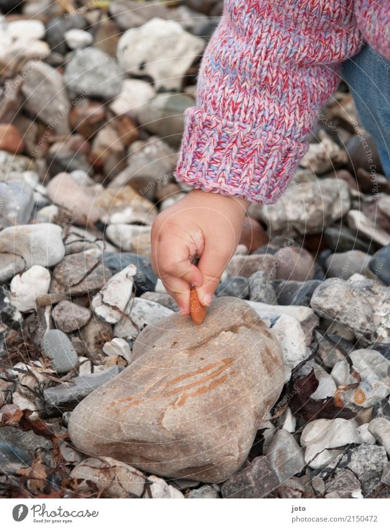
The range from the camera to the brown leaf at (312, 404) is 69.4 centimeters.
Along the camera's viewing axis, the pebble at (187, 396) is 64.1 centimeters out.
Along the camera's viewing axis, the orange pebble at (196, 307) is 69.2 centimeters out.
Measured from the camera, the farther of pixel (317, 361) and pixel (218, 397) is pixel (317, 361).
From the viewpoint of this photo, the ribbed cuff at (237, 157) is 69.4 centimeters away.
From the lens, pixel (28, 315) is about 78.8 centimeters away.
